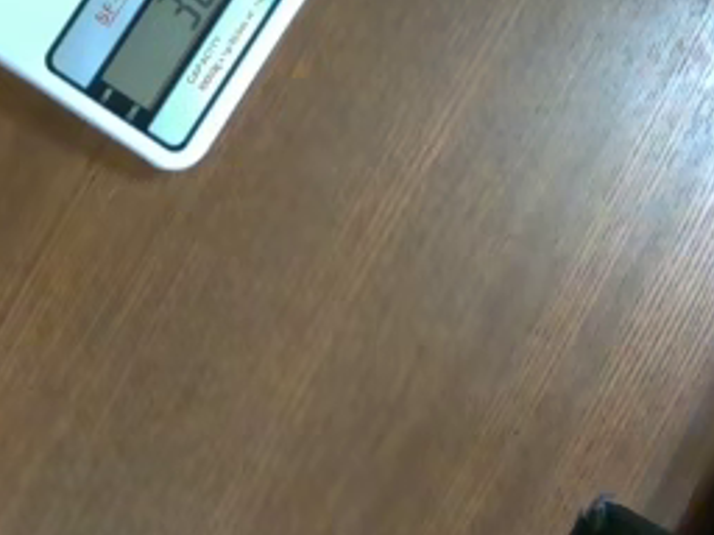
The estimated depth of pixel x=132, y=252 from the camera is 31.2 centimeters.
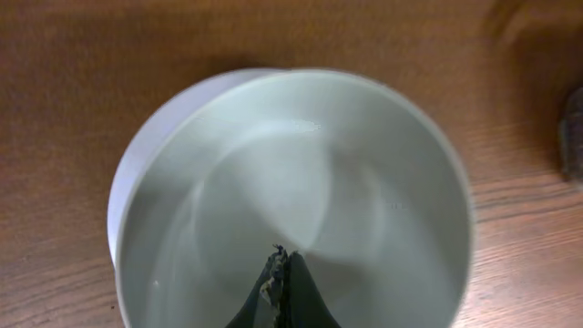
The estimated depth of pixel x=50, y=239 from the camera is 15.9 centimeters.
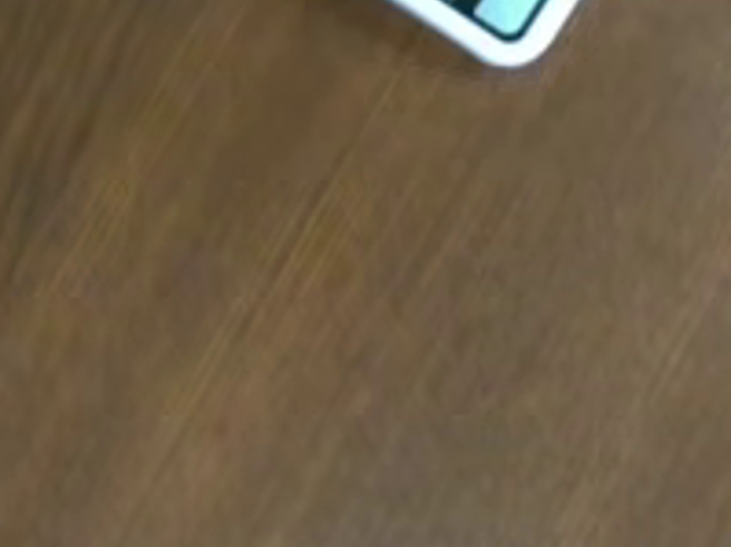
The estimated depth of pixel x=501, y=207 from the camera is 32.0 centimeters.
